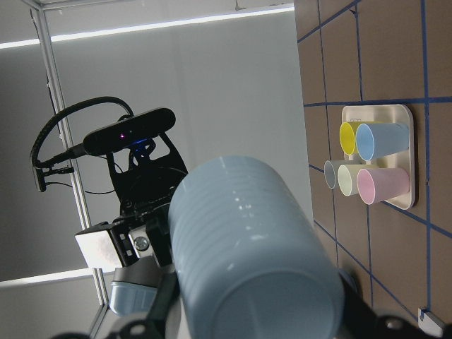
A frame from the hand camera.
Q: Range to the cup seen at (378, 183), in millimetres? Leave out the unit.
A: 661
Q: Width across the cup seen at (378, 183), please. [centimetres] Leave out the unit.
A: 6.6
